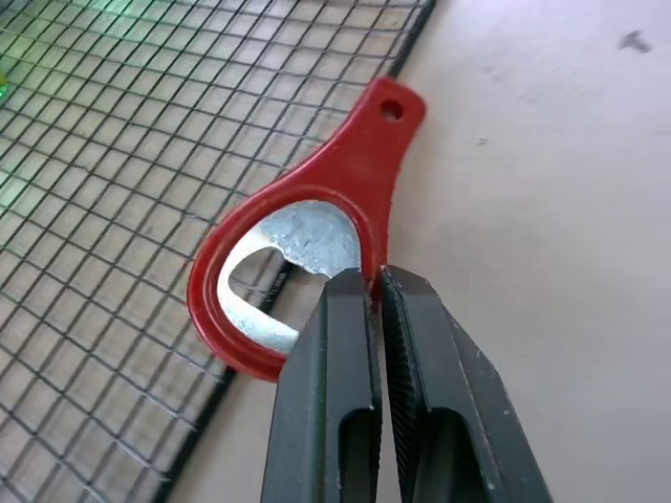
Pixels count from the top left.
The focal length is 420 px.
Q1. Distance of the red bottle opener at (314,225) from camera < 50 mm? Answer yes or no.
A1. No

Q2. Relative to the camera, is the point at (160,450) farther off than the point at (28,156)? Answer yes or no.
A2. No

Q3. Looking at this photo, what's the depth of the point at (470,137), in mm? Tell me briefly.
A3. It's 122 mm away.

Q4. how far apart the point at (470,137) and the red bottle opener at (314,225)
[mm] Tell me briefly.
A4. About 54 mm apart.

